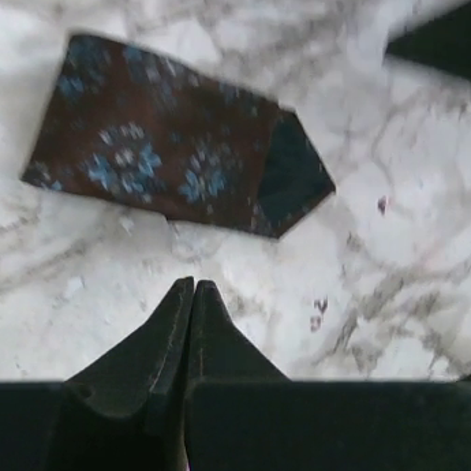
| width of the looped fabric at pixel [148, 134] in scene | 6.3 centimetres |
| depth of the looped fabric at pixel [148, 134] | 22.0 centimetres |
